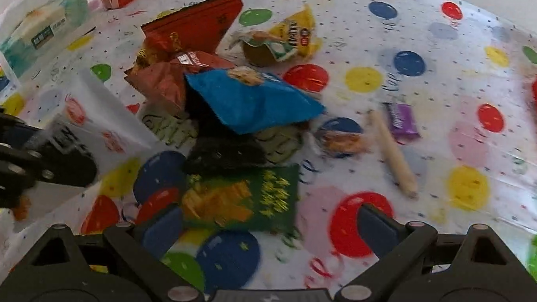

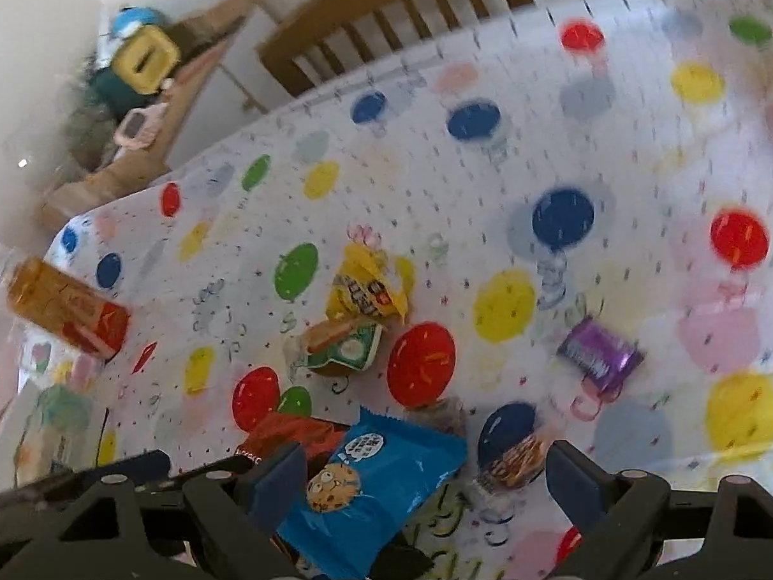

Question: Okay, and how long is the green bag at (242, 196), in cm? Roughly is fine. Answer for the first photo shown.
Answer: 8 cm

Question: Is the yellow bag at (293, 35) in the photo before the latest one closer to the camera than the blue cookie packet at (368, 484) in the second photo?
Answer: No

